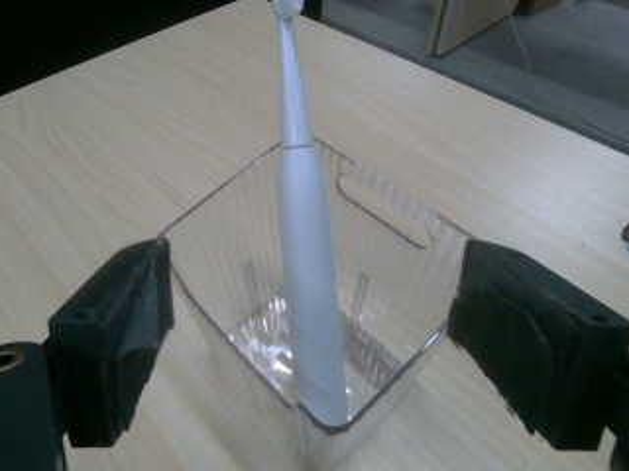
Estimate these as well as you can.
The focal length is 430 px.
Checking: how far is the spot at pixel (622, 307) from my camera right now?
Answer: 28.7 cm
Could you estimate how far the spot at pixel (517, 101) is from the camera?
Answer: 144.7 cm
Which is farther from the spot the photo was taken from, the spot at pixel (376, 169) or the spot at pixel (356, 397)?
Answer: the spot at pixel (376, 169)
How far does the camera sit from the spot at pixel (458, 438)?
Answer: 23.2 cm
